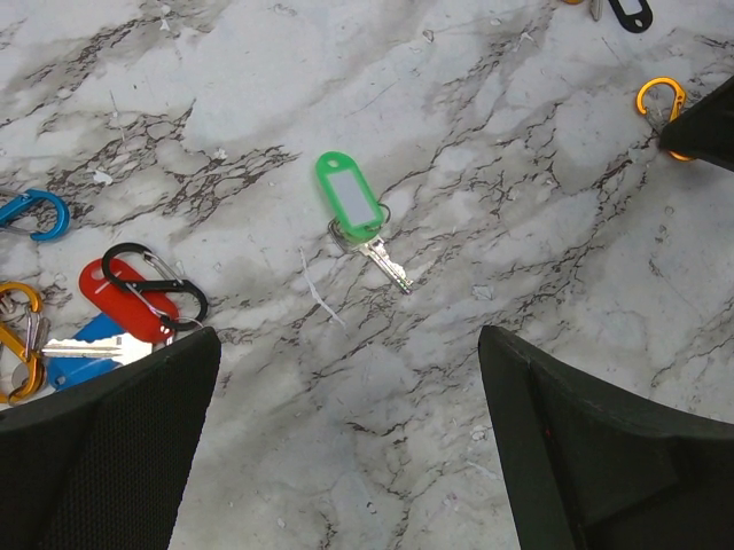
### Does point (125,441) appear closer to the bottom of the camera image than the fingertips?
Yes.

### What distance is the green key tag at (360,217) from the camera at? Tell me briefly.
I'd say 0.217 metres.

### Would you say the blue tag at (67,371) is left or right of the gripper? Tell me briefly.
The answer is left.

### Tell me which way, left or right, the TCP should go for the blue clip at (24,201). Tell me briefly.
Looks like left.

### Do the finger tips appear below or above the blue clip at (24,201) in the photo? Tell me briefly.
In the photo, the finger tips are below the blue clip at (24,201).

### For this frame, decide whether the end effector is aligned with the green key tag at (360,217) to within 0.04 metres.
Yes

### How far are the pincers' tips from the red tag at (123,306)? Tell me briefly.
Distance is 0.111 metres.

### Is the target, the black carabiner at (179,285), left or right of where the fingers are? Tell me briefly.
From what I can see, left.

